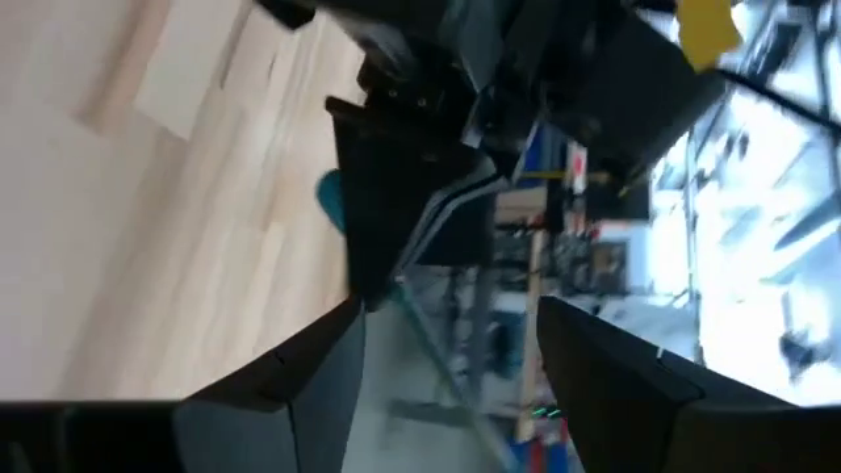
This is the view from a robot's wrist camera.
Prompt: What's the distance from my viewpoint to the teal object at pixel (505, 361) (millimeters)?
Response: 3018 mm from the camera.

